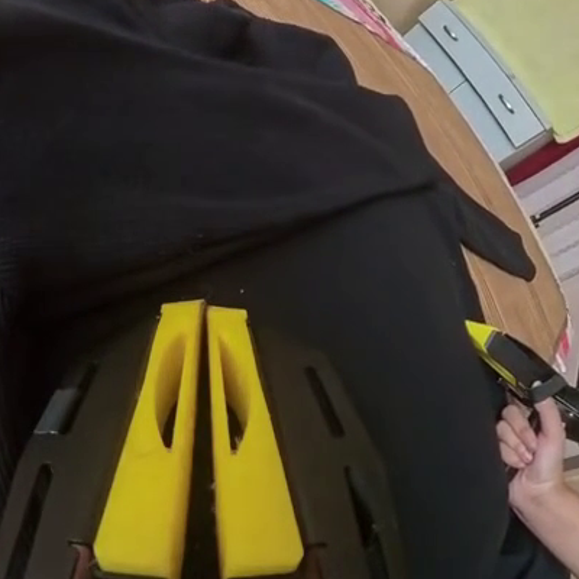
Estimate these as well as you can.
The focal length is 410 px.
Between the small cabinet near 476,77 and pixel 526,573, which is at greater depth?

small cabinet near 476,77

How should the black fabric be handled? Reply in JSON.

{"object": "black fabric", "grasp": "pinch an edge or fold", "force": "gentle", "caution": "lift slowly to avoid snagging or bunching"}

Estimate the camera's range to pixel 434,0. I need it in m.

2.30

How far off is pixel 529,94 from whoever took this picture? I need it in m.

2.08

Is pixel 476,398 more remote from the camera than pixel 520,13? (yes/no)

no

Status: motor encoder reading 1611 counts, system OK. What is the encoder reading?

The encoder reading is 1611 counts.

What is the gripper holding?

The gripper's jaws are closed together and don't appear to be holding anything.

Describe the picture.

A yellow-fingered gripper is over a black garment spread on a wooden table, with a hand holding another yellow and black device at the right and a pale drawer unit behind.

